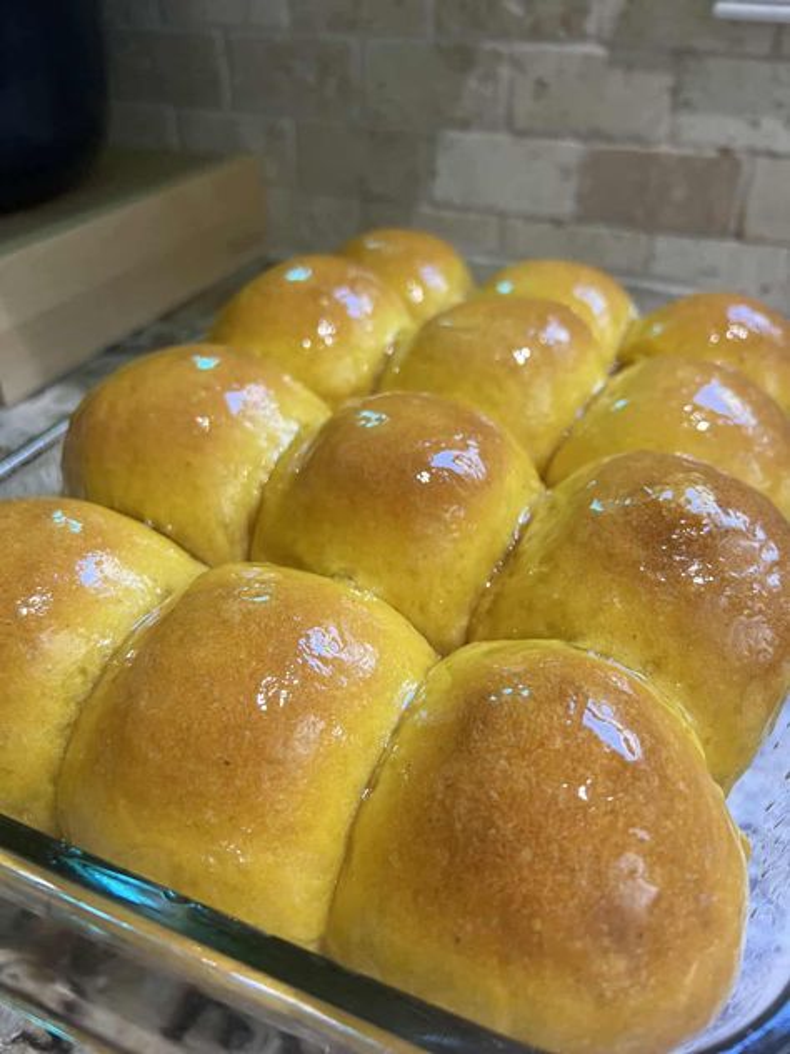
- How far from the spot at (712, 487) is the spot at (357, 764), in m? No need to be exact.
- Straight line: 0.11 metres.
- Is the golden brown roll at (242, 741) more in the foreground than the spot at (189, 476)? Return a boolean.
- True
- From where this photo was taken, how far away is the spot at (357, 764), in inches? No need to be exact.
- 12 inches from the camera.
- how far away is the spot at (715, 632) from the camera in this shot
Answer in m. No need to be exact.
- Roughly 0.33 metres.
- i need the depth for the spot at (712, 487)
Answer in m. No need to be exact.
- That's 0.34 metres.
